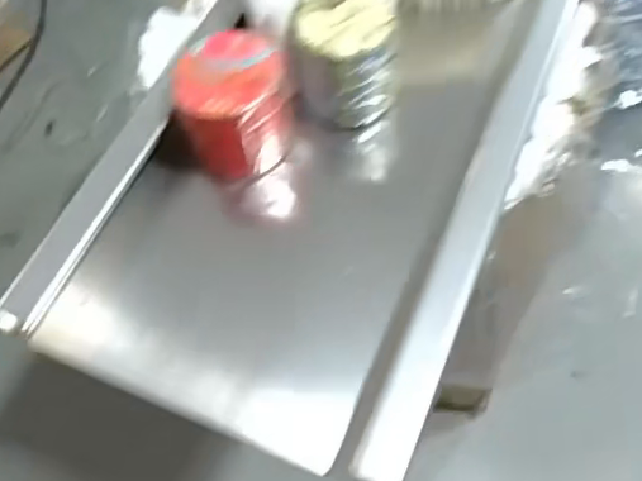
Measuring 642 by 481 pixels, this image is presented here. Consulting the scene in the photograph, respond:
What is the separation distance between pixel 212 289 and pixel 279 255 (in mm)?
71

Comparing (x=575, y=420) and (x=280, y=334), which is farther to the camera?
(x=575, y=420)

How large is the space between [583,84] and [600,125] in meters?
0.09

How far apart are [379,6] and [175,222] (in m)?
0.26

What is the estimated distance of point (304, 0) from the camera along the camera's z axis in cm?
60.1

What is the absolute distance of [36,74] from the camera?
1.85 meters

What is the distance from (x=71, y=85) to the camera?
5.957 ft

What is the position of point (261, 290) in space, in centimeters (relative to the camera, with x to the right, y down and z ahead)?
(-5.6, 4.6, 70.1)

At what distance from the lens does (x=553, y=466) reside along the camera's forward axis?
54.03 inches

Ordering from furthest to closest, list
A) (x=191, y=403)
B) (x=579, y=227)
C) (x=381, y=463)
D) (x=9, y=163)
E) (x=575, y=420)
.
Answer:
(x=9, y=163) → (x=575, y=420) → (x=579, y=227) → (x=191, y=403) → (x=381, y=463)

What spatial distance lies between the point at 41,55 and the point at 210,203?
141.1cm

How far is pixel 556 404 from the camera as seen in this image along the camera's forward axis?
4.594ft

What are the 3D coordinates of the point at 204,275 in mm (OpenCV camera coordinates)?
(-106, 31, 680)

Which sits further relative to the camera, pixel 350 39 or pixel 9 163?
pixel 9 163

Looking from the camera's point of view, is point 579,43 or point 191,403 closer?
point 191,403

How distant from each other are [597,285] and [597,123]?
0.648ft

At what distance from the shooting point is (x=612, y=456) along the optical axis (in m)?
1.41

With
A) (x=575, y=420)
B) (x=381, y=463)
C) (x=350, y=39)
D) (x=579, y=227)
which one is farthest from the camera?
(x=575, y=420)

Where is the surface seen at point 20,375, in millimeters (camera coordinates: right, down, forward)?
(-598, 267, 1507)

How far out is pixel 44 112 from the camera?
1.79 metres

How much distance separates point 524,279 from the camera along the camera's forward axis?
2.869 ft

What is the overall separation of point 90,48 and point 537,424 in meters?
1.35

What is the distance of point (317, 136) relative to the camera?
692 mm
